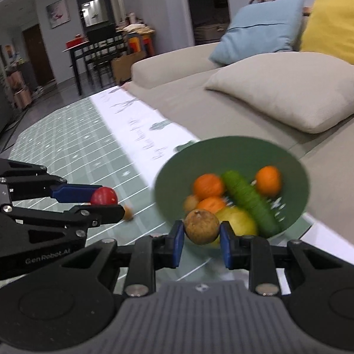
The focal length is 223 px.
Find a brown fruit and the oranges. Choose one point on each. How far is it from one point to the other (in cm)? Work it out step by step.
Brown fruit: pixel (201, 226), depth ≈ 13.3 cm
Oranges: pixel (209, 186), depth ≈ 32.1 cm
Difference across the image ≈ 1.7 cm
Depth difference = 32.1 − 13.3 = 18.8 cm
Straight-line distance = √(difference across the image² + depth difference²) = √(1.7² + 18.8²) = 18.9 cm
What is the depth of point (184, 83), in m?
0.814
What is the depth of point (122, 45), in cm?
269.0
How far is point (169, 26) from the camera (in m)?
2.092
